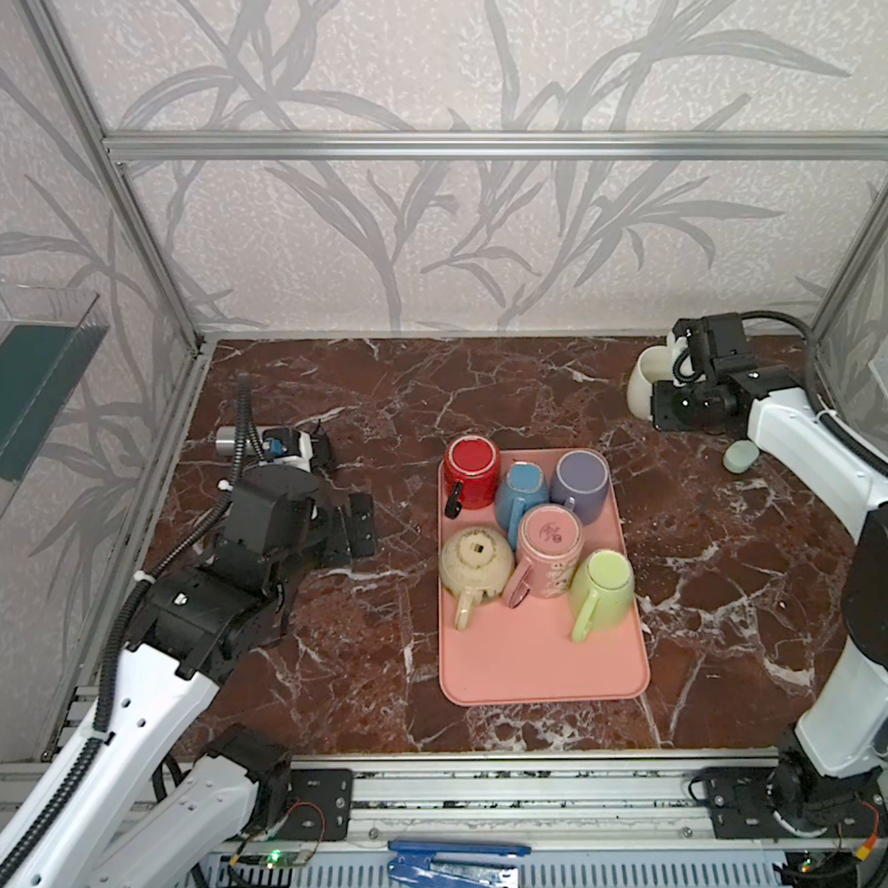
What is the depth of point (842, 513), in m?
0.555
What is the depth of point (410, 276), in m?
1.184
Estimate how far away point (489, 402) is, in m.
1.152
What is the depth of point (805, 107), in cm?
95.1
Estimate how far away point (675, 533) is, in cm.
98.1
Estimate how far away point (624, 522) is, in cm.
99.4
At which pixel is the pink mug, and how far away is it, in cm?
(550, 530), 85.6 cm
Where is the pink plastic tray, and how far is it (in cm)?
(605, 532), 98.2 cm
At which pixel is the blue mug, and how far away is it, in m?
(523, 483), 0.910 m
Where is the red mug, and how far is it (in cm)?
(472, 459), 96.1 cm
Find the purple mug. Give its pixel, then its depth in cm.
(581, 474), 94.6 cm
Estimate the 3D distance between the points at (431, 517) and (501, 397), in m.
0.265
